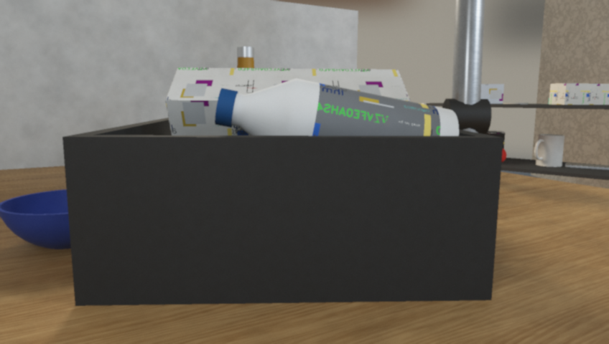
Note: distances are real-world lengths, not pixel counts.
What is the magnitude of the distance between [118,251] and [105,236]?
0.043ft

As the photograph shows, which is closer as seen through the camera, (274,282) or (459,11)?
(274,282)

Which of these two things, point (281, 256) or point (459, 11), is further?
point (459, 11)

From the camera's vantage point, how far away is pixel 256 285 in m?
0.34

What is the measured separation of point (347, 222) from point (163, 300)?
143 millimetres

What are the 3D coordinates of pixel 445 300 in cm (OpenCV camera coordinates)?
(10.3, 9.4, 34.4)

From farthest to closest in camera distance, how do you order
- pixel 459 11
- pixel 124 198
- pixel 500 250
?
1. pixel 459 11
2. pixel 500 250
3. pixel 124 198

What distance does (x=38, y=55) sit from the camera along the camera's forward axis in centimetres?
94.2

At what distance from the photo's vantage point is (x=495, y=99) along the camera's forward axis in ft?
5.73

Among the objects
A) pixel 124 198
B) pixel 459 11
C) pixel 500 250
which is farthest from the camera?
pixel 459 11

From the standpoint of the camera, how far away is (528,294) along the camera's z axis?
0.36m

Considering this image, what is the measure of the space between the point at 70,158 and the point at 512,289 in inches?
13.34

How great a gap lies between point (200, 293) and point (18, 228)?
20.8 centimetres

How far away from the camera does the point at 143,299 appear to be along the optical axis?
334 millimetres

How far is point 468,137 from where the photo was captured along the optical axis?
329 mm

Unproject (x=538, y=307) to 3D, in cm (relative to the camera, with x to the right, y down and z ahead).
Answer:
(16.7, 9.7, 33.5)

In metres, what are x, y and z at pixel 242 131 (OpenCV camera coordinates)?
(-0.058, -0.038, 0.441)

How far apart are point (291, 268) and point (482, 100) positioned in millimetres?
624

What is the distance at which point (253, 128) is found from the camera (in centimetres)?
36.9

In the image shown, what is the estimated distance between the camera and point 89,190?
0.32 metres

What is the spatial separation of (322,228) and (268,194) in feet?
0.15

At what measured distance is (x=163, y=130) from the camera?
1.714 ft
